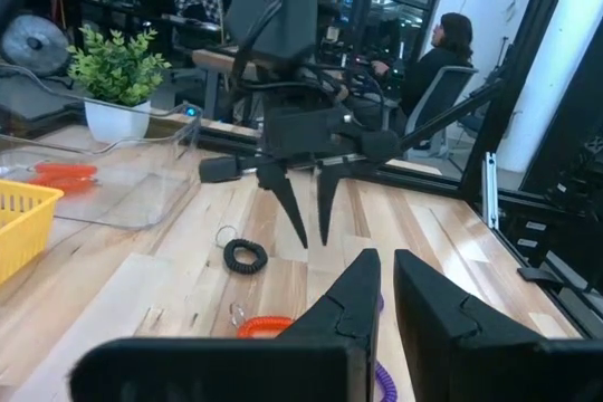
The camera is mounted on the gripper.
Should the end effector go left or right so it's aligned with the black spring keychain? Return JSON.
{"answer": "left"}
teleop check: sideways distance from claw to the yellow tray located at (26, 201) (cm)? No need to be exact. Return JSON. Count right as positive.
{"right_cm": -30}
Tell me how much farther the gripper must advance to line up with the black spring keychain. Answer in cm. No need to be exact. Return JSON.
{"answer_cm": 22}
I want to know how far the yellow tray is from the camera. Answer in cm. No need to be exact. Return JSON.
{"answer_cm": 31}
